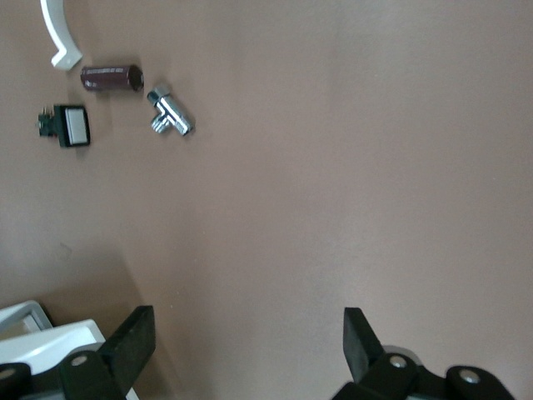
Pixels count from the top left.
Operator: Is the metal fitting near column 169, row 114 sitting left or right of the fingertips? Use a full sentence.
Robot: In this image, the metal fitting near column 169, row 114 sits on the gripper's left.
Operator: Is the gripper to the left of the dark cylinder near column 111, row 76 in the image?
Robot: no
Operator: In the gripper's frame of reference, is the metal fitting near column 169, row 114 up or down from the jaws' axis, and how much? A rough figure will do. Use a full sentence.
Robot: For the arm to point straight at the metal fitting near column 169, row 114, its up/down shift in the gripper's own frame is 0.14 m up.
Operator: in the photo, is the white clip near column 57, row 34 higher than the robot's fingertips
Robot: Yes.
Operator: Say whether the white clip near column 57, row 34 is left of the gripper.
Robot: yes
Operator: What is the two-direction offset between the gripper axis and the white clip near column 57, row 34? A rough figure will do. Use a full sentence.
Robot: The in-plane displacement from the gripper axis to the white clip near column 57, row 34 amounts to 0.22 m left and 0.23 m up.
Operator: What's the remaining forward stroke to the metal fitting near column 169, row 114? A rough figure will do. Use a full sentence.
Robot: In the pointing direction, the distance still to close between the jaws and the metal fitting near column 169, row 114 is 0.21 m.
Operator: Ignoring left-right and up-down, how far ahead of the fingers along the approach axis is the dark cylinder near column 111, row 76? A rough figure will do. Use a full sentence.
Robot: Only counting the approach direction, the dark cylinder near column 111, row 76 is forward of the fingertip plane by 0.20 m.
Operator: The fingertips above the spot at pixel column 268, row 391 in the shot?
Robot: Yes.
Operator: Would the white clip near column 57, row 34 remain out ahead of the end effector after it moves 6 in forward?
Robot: yes
